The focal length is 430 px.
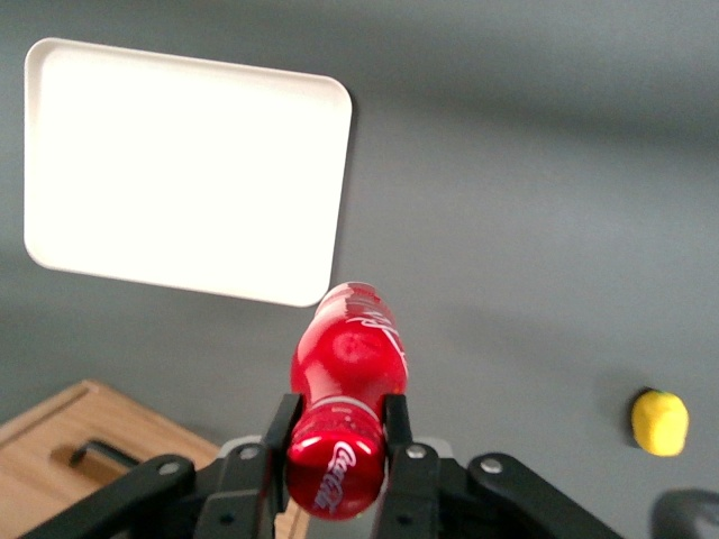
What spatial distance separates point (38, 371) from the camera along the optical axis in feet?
1.833

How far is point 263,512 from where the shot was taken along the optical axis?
0.092m

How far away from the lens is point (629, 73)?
0.478 metres

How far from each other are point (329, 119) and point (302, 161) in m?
0.056

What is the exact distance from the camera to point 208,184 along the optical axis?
1.680 ft

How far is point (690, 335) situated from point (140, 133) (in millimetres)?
702

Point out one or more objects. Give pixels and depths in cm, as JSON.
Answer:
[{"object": "tray", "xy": [181, 168], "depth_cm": 51.0}, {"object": "coke bottle", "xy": [346, 376], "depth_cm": 14.4}]

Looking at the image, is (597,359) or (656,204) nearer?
(656,204)

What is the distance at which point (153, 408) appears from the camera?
1.847 feet

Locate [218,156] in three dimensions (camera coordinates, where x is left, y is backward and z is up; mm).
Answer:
(171, -506, 133)

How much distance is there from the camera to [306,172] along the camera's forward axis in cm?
50.6

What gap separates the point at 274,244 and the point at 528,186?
30.6 cm

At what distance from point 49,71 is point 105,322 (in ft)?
0.996

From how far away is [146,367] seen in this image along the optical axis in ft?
1.816

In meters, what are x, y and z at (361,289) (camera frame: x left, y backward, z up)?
(0.002, -0.240, -0.011)

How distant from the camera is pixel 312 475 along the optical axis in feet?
0.351

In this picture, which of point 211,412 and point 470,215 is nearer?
point 470,215
